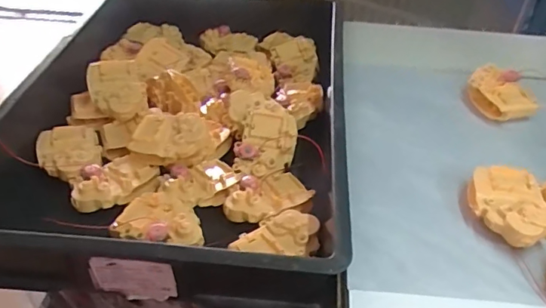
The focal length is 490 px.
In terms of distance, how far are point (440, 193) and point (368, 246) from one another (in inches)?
4.56

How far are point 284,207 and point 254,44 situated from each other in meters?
0.386

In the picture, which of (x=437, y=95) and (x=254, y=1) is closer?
(x=437, y=95)

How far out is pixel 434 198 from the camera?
0.515 metres

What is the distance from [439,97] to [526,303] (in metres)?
0.326

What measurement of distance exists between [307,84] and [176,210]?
12.04 inches

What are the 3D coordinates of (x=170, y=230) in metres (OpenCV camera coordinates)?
(-0.108, 0.080, 0.512)

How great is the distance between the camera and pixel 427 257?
458 millimetres

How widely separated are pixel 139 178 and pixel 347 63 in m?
0.325

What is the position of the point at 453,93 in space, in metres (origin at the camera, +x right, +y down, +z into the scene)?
(0.248, -0.083, 0.679)

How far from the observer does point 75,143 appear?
24.35 inches

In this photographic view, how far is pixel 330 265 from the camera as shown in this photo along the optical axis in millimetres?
415

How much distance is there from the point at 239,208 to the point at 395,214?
0.563 ft

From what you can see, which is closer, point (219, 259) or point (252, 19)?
point (219, 259)

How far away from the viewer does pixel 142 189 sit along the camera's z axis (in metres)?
0.574

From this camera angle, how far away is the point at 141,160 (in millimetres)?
600

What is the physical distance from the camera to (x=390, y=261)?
450 millimetres

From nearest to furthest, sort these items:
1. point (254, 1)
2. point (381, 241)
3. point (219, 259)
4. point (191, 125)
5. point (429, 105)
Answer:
point (219, 259), point (381, 241), point (191, 125), point (429, 105), point (254, 1)

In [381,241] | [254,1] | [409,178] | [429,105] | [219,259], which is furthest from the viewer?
[254,1]

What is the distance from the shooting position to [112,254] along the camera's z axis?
42.8cm

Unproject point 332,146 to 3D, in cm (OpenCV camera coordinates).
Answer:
(6.6, -0.8, 54.3)

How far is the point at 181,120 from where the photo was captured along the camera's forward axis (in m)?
0.598

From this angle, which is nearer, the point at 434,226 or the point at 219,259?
the point at 219,259
